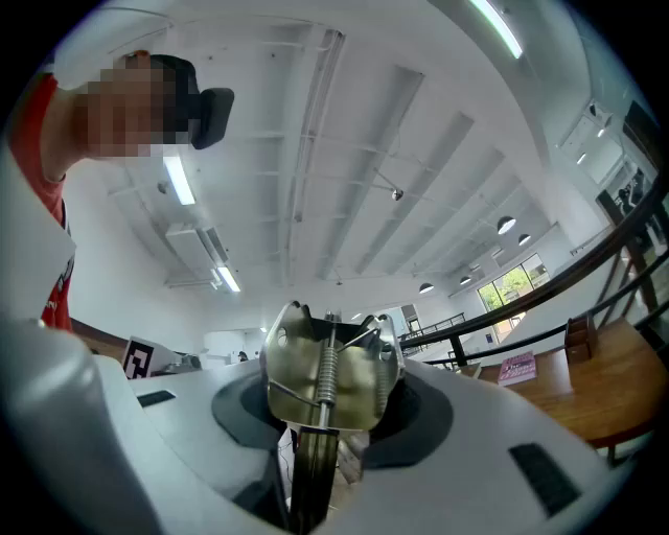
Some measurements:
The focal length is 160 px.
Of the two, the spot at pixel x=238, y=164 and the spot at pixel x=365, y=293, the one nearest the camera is the spot at pixel x=238, y=164.
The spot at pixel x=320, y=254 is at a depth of 4.16 metres.
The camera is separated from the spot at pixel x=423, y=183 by 2.97 metres.
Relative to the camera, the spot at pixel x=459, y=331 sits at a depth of 0.83 metres.
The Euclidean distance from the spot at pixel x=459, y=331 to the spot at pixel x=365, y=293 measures 4.51 metres.
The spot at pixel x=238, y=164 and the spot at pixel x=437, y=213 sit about 4.71 metres from each other.
